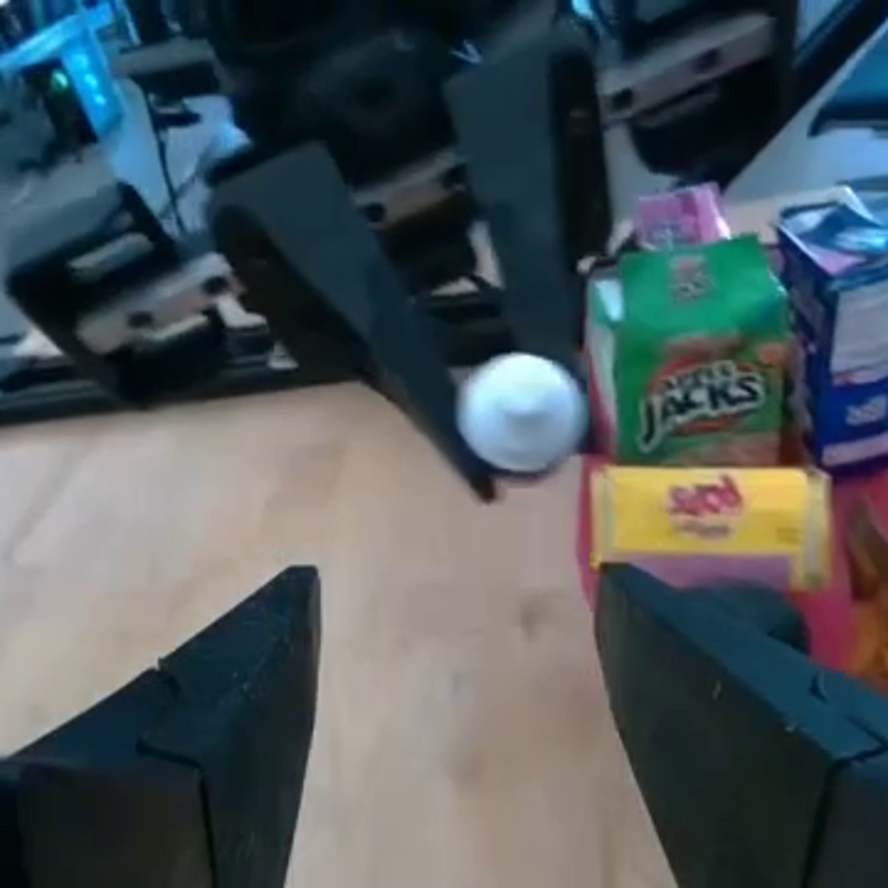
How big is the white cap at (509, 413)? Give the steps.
Physical size ≈ 2.0 cm
Endpoints: (460, 413), (585, 413)
Size in pixels = 585 − 460 = 125 px
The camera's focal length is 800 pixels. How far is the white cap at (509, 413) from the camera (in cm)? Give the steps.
Depth = focal length × physical size / size in pixels = 800 × 2.0 / 125 = 12.8 cm
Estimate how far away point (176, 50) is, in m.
0.986
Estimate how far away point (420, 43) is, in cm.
17.0
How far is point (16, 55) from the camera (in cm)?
421.2
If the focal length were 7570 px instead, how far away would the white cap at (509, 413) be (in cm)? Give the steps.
Depth = focal length × physical size / size in pixels = 7570 × 2.0 / 125 = 121.1 cm
